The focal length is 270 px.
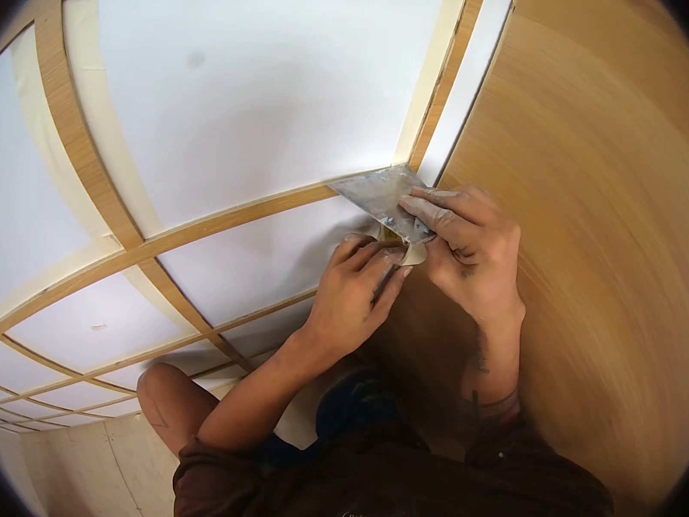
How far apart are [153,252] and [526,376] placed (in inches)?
18.70

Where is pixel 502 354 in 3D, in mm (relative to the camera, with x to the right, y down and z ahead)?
(165, 101, 229)

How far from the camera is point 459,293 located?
215 millimetres

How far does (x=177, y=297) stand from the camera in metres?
0.27

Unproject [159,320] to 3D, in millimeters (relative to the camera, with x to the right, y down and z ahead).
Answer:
(-270, 92, 311)

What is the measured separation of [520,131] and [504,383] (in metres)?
0.28

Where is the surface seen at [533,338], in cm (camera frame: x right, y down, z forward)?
(24.4, 10.5, 26.5)

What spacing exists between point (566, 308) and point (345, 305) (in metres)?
0.26

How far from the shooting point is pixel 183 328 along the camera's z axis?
0.35 metres

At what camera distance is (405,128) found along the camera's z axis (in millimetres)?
248

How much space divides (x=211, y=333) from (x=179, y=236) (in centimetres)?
24.3

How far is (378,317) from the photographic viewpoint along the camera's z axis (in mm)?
286

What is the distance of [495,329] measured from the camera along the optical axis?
0.22 metres

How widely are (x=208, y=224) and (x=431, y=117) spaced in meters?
0.25

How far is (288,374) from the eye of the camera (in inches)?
10.97

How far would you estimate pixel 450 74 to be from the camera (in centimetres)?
19.7

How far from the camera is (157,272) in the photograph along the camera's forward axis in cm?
22.2

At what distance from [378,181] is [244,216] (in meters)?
0.14
